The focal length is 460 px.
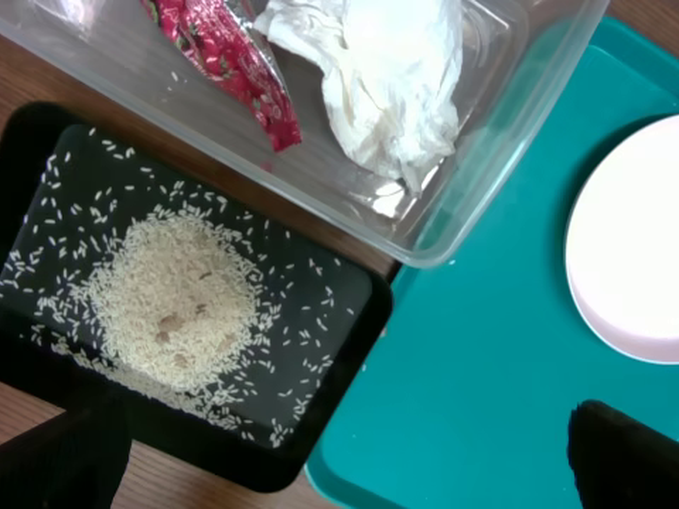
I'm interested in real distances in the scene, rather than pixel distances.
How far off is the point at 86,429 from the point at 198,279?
0.270 m

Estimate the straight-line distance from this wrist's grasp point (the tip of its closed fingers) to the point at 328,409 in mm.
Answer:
275

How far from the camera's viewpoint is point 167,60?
1.039ft

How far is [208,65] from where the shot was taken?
292 mm

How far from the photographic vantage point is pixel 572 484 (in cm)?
38.7

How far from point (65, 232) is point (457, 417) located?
0.332m

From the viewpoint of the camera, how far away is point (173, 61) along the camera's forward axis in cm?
31.7

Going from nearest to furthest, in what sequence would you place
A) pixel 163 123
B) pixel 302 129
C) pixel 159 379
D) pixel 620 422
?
pixel 620 422
pixel 163 123
pixel 302 129
pixel 159 379

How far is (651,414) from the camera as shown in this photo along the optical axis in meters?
0.376

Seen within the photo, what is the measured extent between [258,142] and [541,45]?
0.668 feet

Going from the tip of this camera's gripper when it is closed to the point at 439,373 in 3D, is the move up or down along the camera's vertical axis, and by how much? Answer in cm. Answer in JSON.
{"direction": "down", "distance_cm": 6.1}

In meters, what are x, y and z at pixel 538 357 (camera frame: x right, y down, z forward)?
(0.160, 0.082, 0.363)

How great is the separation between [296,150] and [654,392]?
13.82 inches

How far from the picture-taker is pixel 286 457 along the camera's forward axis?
14.53 inches

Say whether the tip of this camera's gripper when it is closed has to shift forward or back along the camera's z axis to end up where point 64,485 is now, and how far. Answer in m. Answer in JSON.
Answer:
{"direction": "back", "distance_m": 0.019}

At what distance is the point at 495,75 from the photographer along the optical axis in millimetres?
317

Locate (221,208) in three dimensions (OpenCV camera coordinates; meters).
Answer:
(-0.086, -0.033, 0.336)

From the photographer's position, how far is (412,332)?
0.357 metres

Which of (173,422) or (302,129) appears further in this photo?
(173,422)

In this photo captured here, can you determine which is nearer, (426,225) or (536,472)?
(426,225)

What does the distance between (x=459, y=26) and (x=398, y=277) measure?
0.564 ft

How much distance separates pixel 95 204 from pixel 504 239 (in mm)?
301

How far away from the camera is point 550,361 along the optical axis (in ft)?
1.195

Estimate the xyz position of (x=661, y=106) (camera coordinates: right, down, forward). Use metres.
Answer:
(0.237, -0.109, 0.329)

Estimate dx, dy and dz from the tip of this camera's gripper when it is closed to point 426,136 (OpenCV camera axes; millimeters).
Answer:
(55, -111, 205)

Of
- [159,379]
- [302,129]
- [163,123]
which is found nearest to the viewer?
[163,123]

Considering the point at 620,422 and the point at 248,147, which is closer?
the point at 620,422
